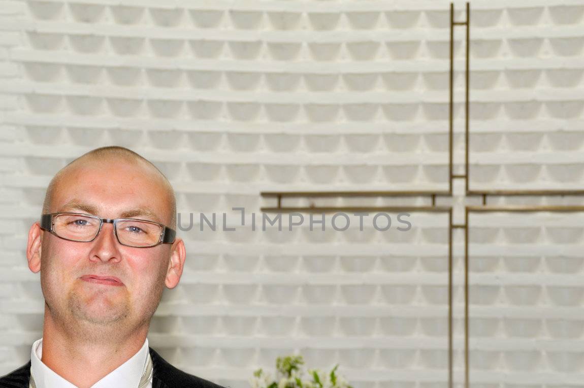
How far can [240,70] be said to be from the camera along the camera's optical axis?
348 cm

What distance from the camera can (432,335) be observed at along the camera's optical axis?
3.35 meters

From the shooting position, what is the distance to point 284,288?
341cm

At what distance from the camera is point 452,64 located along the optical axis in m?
3.43

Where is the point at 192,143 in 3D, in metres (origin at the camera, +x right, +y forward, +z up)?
(-0.42, 3.46, 0.21)

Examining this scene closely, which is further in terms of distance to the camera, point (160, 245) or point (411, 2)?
point (411, 2)

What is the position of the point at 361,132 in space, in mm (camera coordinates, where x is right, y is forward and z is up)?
(290, 3439, 256)

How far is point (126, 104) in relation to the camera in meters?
3.45

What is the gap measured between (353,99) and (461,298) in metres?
0.94

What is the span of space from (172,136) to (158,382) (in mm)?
2110

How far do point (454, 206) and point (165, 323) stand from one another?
51.0 inches

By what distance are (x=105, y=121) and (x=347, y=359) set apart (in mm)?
1408

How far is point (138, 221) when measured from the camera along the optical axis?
1385 mm

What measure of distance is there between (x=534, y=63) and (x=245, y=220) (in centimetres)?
136

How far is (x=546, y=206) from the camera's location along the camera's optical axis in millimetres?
3300

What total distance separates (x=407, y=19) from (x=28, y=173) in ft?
5.61

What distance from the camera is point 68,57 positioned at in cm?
345

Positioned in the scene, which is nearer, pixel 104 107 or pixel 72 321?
pixel 72 321

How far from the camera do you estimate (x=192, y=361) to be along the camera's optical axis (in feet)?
11.1

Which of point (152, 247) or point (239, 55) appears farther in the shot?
point (239, 55)

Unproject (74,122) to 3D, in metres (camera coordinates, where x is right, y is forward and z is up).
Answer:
(-0.90, 3.42, 0.30)
